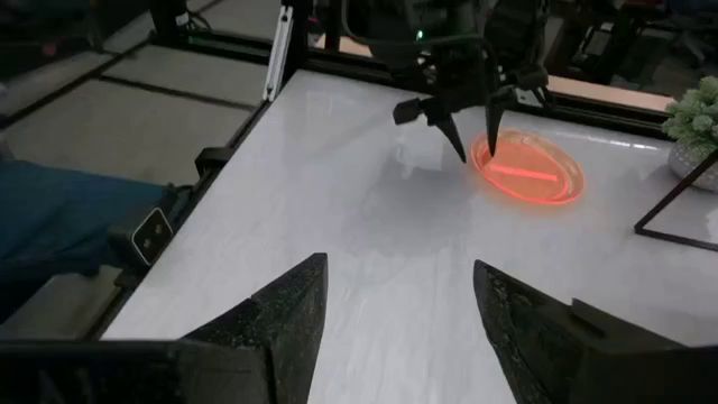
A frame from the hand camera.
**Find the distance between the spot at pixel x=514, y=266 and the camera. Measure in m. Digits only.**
0.379

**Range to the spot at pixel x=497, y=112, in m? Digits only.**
0.436

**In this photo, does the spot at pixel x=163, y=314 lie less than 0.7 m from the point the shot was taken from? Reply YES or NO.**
YES

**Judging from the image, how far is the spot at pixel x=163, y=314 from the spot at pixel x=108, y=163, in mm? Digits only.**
1502

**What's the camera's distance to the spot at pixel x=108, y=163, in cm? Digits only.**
149.3

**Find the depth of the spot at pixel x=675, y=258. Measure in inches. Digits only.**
16.1

